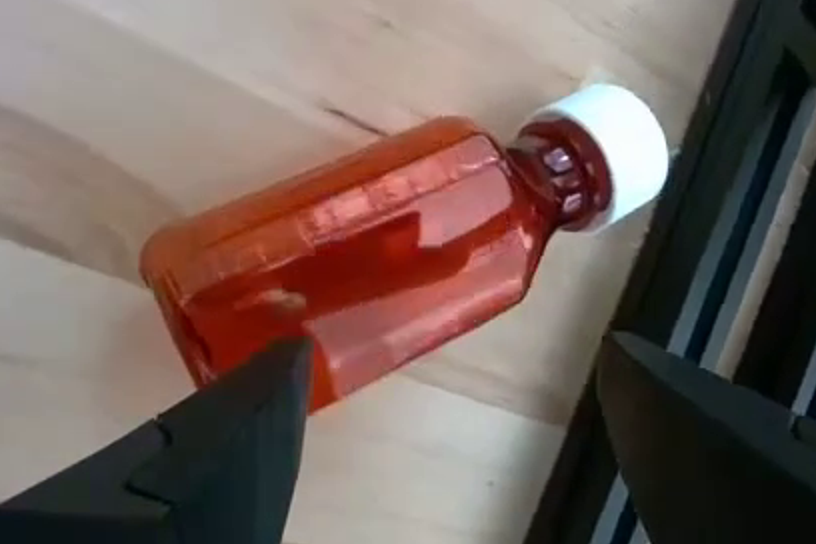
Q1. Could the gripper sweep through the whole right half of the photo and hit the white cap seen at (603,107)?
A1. yes

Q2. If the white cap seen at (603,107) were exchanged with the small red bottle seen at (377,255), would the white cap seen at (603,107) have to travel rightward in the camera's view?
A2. no

